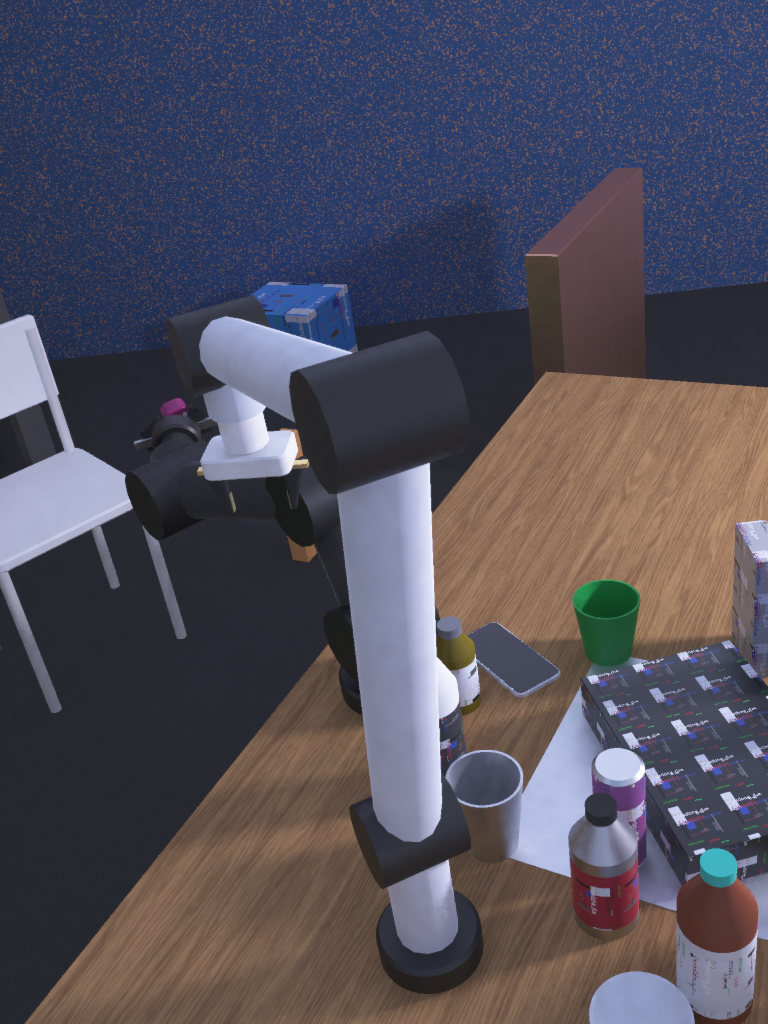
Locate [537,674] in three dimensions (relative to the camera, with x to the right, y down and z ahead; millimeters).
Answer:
(202, 213, 1395)

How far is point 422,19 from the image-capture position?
401.2 cm

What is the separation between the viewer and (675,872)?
3.629 ft

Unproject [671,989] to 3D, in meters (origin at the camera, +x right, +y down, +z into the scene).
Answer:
(0.265, 0.440, 0.978)

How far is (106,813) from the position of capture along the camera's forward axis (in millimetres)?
2366

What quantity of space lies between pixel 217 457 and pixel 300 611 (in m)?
1.843

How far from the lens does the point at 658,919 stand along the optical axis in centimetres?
106.7

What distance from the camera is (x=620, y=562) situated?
1595mm

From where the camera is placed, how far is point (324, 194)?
14.384 ft

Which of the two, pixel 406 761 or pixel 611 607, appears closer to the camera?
pixel 406 761

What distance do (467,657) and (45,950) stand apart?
127.0 centimetres

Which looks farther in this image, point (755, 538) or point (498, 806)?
point (755, 538)

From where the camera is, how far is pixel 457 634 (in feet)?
4.308

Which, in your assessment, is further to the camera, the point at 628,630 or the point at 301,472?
the point at 628,630

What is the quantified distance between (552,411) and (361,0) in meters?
2.634

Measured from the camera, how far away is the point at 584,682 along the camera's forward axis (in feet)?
4.242

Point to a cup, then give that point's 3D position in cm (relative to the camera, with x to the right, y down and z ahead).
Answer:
(489, 787), at (11.7, 30.6, 117.9)

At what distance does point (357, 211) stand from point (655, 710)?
353.0 cm
